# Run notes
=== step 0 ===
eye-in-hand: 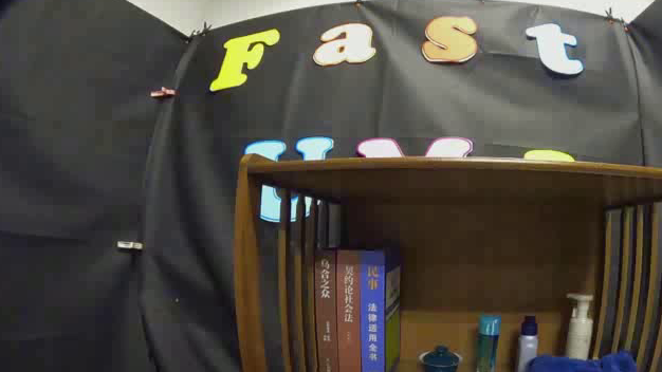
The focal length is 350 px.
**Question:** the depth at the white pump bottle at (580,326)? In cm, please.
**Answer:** 41.9 centimetres

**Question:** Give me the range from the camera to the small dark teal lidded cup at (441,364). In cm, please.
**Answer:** 46.8 centimetres

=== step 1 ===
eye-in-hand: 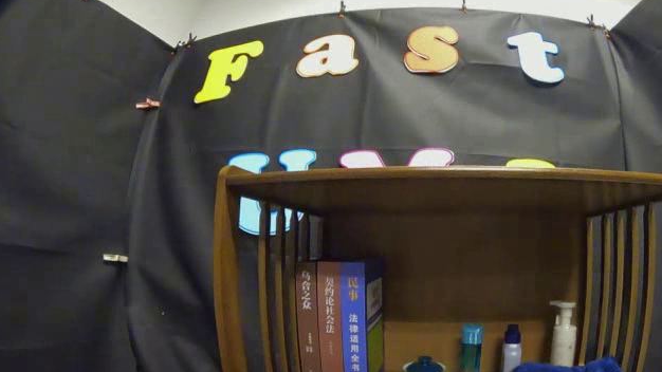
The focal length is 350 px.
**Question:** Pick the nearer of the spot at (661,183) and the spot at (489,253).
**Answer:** The spot at (661,183)

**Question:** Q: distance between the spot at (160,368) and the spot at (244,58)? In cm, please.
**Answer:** 146.9 centimetres

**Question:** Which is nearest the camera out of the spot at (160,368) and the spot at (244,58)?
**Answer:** The spot at (160,368)

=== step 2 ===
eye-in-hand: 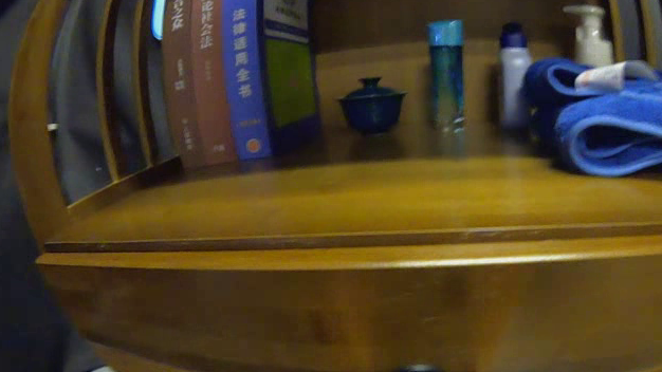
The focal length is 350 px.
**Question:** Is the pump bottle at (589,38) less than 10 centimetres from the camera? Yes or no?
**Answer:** No

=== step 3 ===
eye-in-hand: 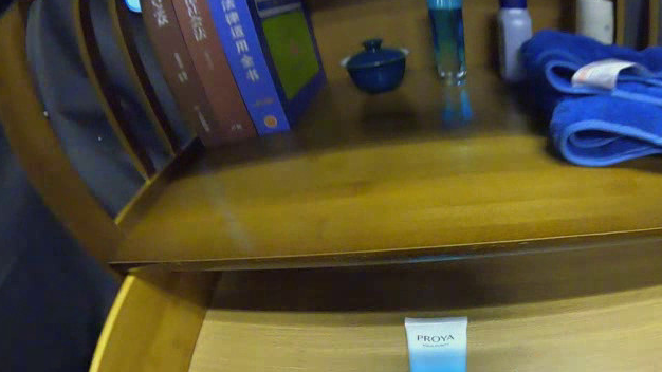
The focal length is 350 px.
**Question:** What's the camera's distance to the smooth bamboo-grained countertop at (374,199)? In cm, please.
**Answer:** 20.9 centimetres

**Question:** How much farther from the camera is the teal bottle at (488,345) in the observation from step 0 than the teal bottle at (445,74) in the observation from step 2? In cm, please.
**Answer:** 13.5 centimetres

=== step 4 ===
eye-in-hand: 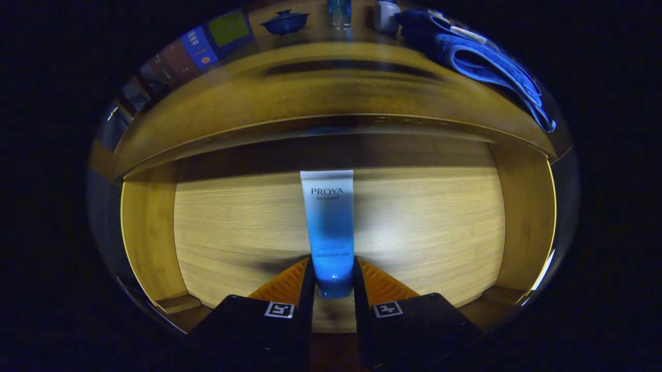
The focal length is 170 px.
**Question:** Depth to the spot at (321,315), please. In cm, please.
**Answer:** 14.1 centimetres

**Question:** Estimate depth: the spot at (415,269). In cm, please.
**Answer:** 13.9 centimetres

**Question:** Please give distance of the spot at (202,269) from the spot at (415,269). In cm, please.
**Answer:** 25.7 centimetres

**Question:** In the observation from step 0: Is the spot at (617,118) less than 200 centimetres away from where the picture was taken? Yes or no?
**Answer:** Yes

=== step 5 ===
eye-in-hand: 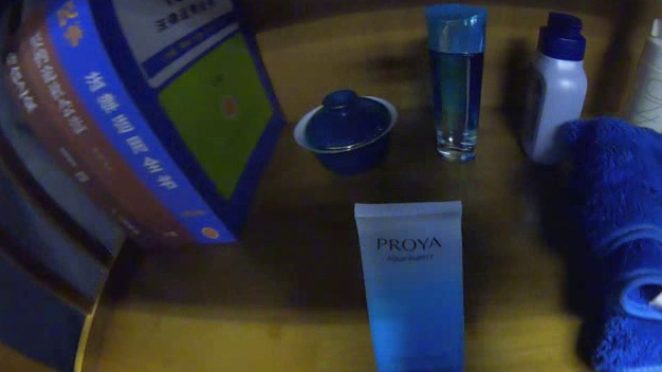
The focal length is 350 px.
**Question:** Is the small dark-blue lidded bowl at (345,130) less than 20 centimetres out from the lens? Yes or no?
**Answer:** No

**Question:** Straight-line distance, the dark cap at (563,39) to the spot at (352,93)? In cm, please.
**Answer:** 17.2 centimetres

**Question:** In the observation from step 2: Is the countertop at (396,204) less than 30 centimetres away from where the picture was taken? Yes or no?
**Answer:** Yes

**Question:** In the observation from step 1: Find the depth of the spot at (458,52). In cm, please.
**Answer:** 120.9 centimetres

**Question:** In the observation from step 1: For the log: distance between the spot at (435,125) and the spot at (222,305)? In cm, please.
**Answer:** 99.4 centimetres

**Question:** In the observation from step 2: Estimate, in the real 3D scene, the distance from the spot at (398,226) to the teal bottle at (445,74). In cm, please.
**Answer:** 28.6 centimetres

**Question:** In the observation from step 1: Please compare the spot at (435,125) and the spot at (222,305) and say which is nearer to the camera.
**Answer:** The spot at (222,305)

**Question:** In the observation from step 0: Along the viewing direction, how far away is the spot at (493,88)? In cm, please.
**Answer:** 108.5 centimetres

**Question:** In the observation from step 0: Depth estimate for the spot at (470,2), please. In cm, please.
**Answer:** 122.0 centimetres

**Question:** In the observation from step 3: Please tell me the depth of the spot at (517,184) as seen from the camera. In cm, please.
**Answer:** 18.3 centimetres

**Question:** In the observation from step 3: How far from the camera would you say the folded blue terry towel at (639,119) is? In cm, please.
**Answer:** 14.4 centimetres

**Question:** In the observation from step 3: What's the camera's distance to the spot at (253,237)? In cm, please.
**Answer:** 21.3 centimetres

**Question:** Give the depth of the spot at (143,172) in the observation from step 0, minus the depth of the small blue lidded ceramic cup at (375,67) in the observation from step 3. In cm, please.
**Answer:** 93.9 centimetres

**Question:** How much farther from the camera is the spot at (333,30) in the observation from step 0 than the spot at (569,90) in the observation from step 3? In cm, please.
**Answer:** 115.9 centimetres

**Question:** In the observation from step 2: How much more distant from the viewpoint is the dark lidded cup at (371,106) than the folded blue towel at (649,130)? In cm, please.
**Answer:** 21.9 centimetres

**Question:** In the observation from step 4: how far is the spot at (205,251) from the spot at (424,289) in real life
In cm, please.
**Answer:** 26.2 centimetres

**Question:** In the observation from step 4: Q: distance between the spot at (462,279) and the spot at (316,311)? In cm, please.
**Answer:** 17.8 centimetres

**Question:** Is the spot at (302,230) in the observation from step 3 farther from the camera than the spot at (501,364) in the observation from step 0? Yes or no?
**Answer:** No

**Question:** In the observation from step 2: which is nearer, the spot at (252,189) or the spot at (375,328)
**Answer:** The spot at (375,328)

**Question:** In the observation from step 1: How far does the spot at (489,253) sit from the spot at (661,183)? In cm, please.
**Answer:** 38.5 centimetres

